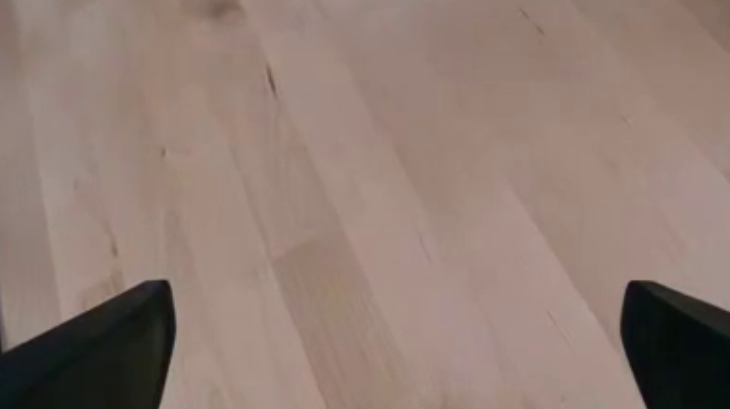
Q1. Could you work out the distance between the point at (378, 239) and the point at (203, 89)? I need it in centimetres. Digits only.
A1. 18.0

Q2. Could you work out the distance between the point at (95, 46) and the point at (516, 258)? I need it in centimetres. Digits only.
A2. 37.1

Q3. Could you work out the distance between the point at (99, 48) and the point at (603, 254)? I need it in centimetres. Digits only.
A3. 40.3

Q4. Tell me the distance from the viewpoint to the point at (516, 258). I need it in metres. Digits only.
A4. 0.325

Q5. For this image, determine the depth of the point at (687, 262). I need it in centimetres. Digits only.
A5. 30.3

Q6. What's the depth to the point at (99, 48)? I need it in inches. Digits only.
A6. 19.2

